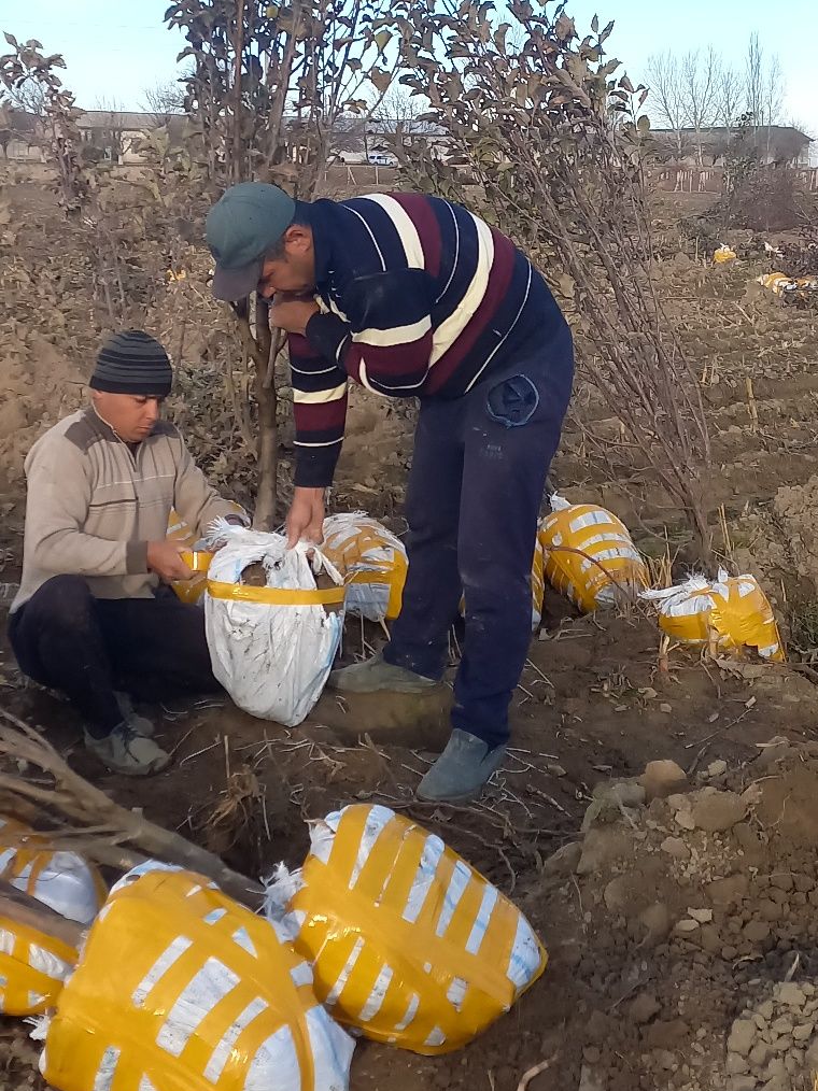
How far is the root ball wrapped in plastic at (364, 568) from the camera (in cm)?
427.0
